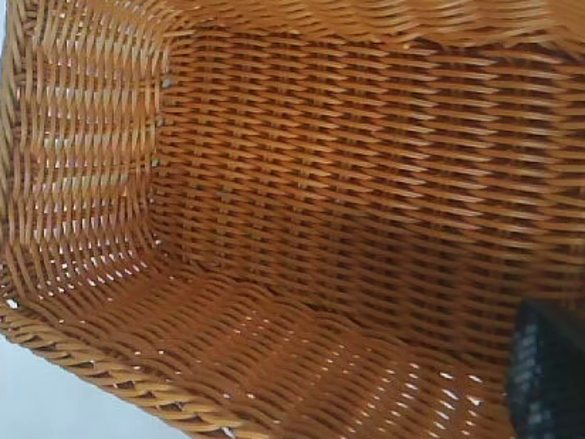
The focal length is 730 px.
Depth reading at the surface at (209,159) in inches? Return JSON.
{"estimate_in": 13.9}
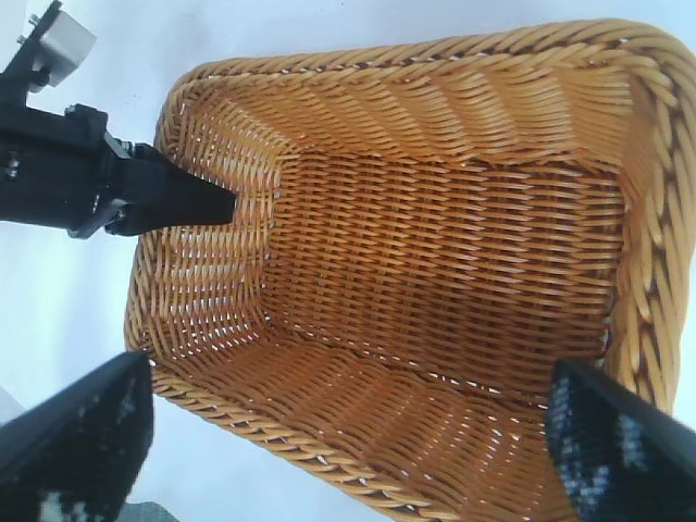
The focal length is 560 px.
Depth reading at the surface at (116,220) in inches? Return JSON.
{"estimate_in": 11.4}
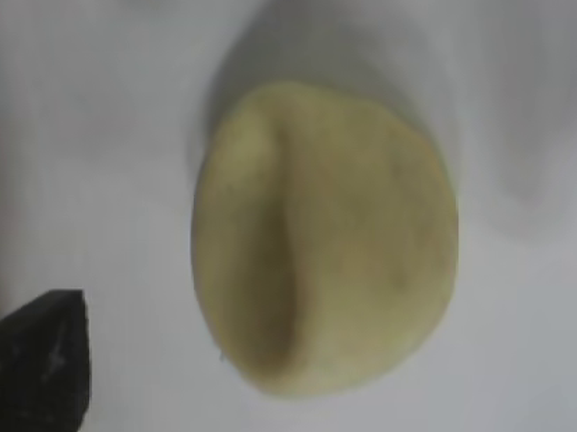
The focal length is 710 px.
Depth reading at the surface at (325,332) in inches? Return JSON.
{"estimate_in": 5.0}
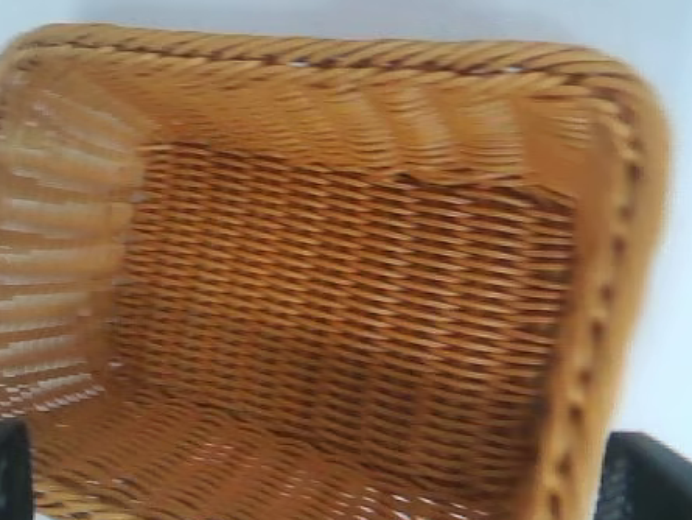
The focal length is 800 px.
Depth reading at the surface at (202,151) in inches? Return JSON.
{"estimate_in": 14.7}
